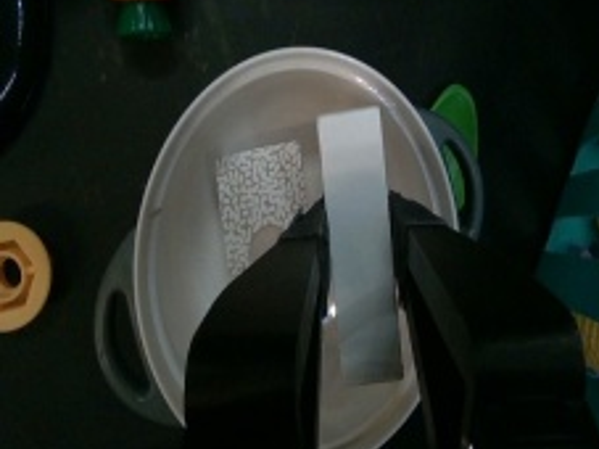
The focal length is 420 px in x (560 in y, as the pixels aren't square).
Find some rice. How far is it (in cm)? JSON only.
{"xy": [259, 199], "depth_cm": 16.7}
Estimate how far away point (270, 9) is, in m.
0.18
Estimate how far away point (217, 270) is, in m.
0.17
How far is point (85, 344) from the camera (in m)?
0.17
